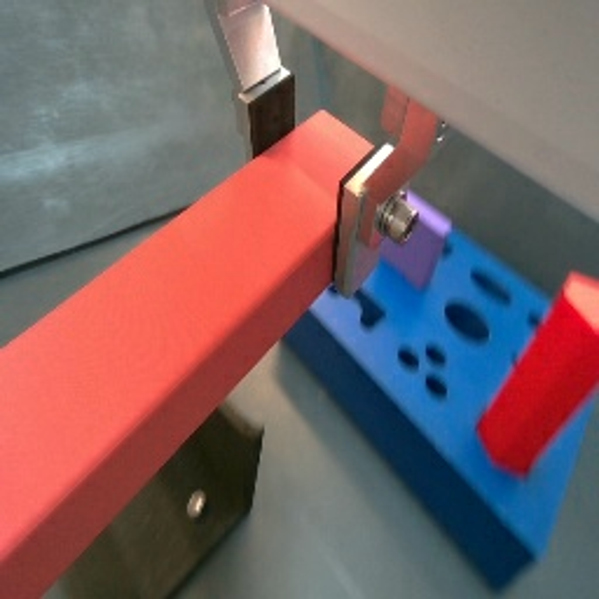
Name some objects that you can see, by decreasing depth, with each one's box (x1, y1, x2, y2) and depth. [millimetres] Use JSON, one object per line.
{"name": "purple plastic block", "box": [381, 192, 452, 288], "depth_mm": 342}
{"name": "blue block with holes", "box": [285, 232, 590, 587], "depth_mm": 293}
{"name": "red hexagonal peg", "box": [477, 274, 599, 475], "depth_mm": 210}

